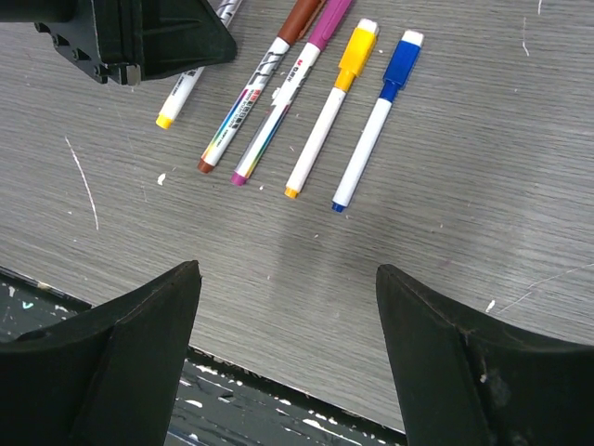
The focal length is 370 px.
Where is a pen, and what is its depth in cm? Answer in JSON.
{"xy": [406, 50], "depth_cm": 20.4}
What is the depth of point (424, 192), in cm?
21.8
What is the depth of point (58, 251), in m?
0.304
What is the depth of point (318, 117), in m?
0.232
